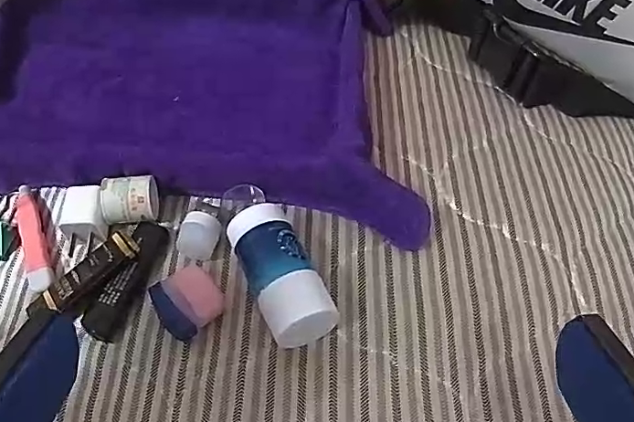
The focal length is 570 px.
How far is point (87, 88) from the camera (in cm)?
43.2
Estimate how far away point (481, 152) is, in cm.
38.6
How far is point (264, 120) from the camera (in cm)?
40.3
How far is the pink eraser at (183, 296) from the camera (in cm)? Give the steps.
Physical size ≈ 3.4 cm
Opposite edges: (169, 276), (205, 326)
Size in pixels = sqrt((205 - 169)^2 + (326 - 276)^2) = 62 px
Distance = focal length * physical size / size in pixels = 570 * 3.4 / 62 = 31.3 cm
